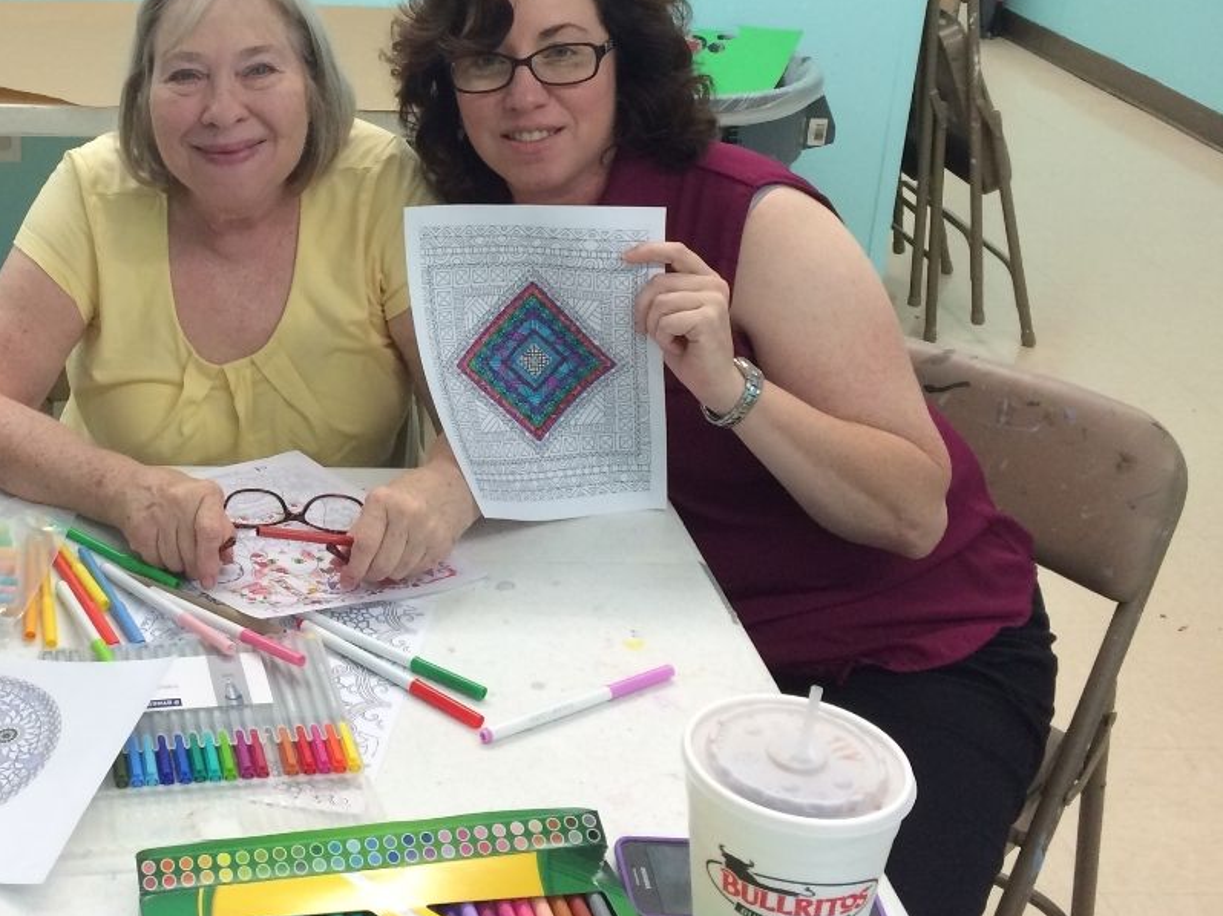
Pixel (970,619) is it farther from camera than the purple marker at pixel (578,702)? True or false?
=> True
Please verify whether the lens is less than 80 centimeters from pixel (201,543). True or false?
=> False
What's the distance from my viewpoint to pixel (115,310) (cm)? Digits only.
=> 176.8
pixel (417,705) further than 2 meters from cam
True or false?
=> False
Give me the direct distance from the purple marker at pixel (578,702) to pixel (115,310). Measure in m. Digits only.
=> 0.611
